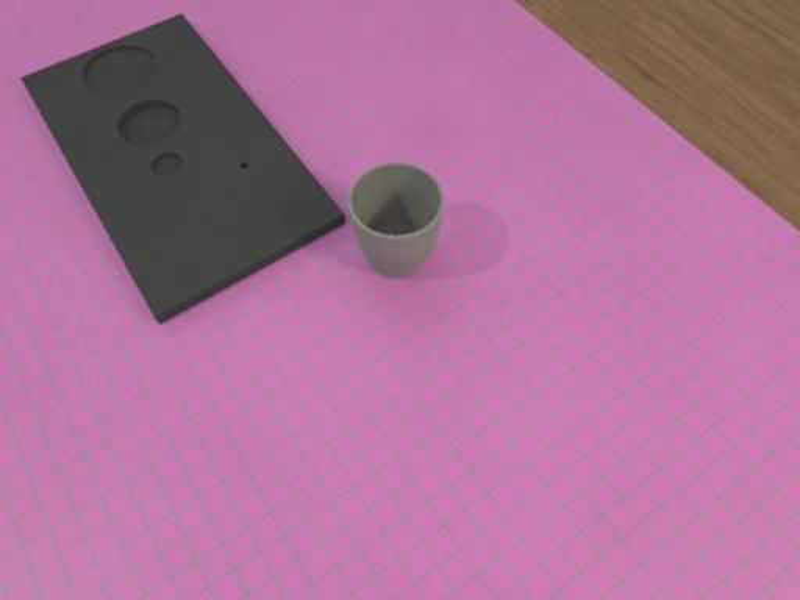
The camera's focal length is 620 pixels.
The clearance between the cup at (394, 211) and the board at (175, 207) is 1.6 centimeters.
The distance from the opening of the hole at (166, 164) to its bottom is 0.4 centimeters.
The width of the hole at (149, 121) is 3.8 centimeters.
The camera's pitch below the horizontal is 60 deg.
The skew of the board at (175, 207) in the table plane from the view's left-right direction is 55 deg.
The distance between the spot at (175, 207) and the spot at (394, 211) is 12.3 centimeters.
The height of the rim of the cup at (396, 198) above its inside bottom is 4.2 centimeters.
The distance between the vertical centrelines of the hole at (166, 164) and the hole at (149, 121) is 3.8 centimeters.
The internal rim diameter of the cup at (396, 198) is 4.4 centimeters.
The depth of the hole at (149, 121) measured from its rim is 0.7 centimeters.
